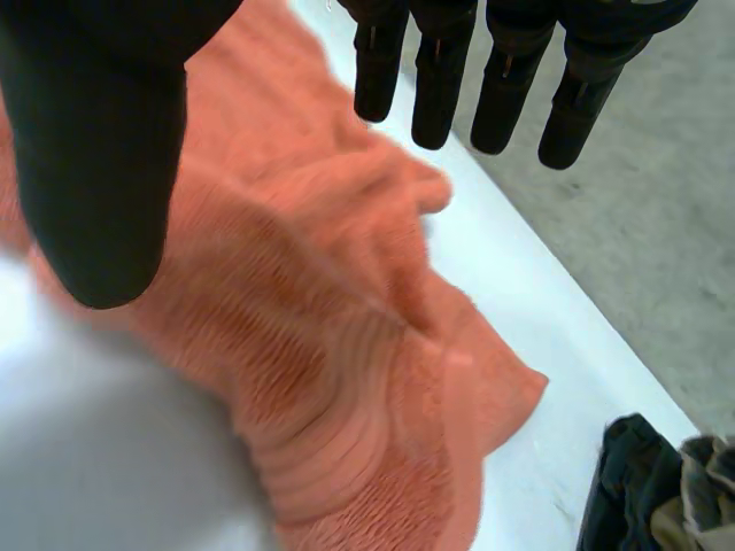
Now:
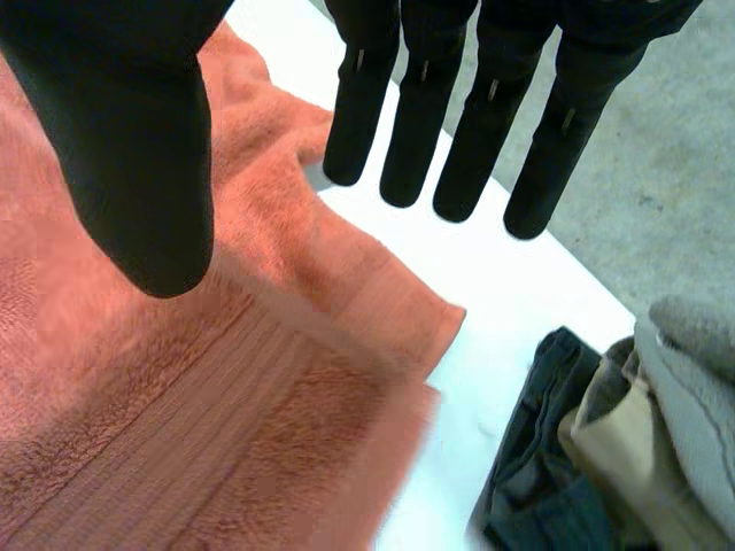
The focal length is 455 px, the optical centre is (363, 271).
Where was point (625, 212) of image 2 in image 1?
[683, 306]
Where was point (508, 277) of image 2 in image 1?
[571, 354]
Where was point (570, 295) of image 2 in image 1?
[625, 381]
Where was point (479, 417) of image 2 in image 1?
[559, 497]
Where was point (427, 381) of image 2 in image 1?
[511, 451]
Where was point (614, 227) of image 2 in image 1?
[671, 319]
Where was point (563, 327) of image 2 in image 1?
[637, 414]
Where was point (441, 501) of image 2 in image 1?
out of view
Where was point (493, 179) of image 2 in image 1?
[550, 254]
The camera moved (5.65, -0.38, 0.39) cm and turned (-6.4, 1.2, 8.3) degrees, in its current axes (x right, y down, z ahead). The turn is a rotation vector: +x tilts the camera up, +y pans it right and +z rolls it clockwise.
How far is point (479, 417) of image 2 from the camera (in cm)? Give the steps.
Same point in image 1: (559, 497)
Lens distortion: small
Corrected for the turn = (559, 497) rotated by (6.4, -1.2, -8.3) degrees = (565, 407)
Disparity in x = 565 - 479 = 86 px
Pixels from centre = 565 - 363 = 202 px
Depth = (focal length * move right - pixels from centre * move ahead) / disparity = (455 * 5.65 - 202 * 0.39) / 86 = (2570.75 - 78.78) / 86 = 2491.97 / 86 = 29.0 cm
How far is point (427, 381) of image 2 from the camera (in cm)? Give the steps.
Same point in image 1: (511, 451)
Lens distortion: small
Corrected for the turn = (511, 451) rotated by (6.4, -1.2, -8.3) degrees = (516, 372)
Disparity in x = 516 - 427 = 89 px
Pixels from centre = 516 - 363 = 153 px
Depth = (focal length * move right - pixels from centre * move ahead) / disparity = (455 * 5.65 - 153 * 0.39) / 89 = (2570.75 - 59.67) / 89 = 2511.08 / 89 = 28.2 cm
